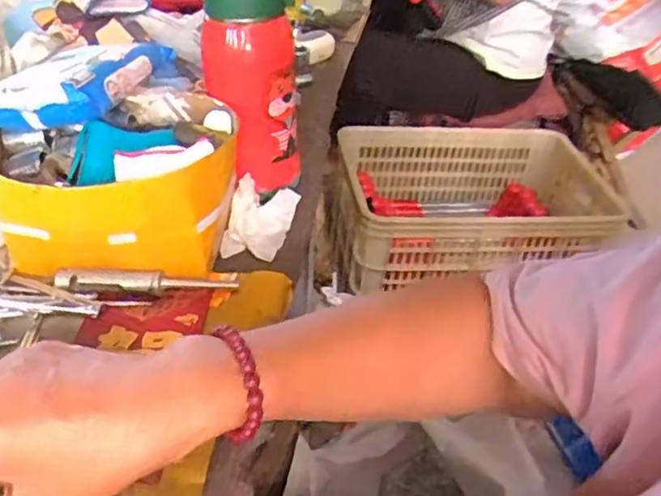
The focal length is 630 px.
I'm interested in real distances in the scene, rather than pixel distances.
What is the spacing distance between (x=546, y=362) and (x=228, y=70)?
32.9 cm

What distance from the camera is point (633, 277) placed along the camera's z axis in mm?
314

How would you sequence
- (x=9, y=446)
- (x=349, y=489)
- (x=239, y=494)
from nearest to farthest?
(x=9, y=446) → (x=239, y=494) → (x=349, y=489)

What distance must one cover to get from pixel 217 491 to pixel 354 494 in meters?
0.696

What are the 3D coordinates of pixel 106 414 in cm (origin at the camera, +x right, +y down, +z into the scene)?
(-10.5, 7.8, 29.6)

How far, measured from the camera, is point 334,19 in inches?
37.95

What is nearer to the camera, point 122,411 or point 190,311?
point 122,411

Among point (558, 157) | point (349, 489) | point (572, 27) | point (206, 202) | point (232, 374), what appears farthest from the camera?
point (572, 27)

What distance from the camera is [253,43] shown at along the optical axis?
0.518m

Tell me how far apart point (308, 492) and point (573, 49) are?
1621mm

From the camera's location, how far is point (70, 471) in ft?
0.957

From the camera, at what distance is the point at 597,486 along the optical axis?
34.2 centimetres

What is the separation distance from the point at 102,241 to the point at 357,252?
0.727 meters

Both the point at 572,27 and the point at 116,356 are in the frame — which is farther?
the point at 572,27

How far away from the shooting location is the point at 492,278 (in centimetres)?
39.5

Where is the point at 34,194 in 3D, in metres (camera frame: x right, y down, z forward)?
(-0.203, -0.037, 0.432)

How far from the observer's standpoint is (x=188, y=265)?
0.481m

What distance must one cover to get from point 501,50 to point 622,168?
2.130 feet

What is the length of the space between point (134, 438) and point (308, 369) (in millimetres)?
95

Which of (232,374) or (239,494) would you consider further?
(239,494)

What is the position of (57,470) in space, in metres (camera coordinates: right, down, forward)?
(-0.125, 0.102, 0.289)

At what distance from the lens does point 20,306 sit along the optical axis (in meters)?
0.443

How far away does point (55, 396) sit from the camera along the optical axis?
29.5 centimetres
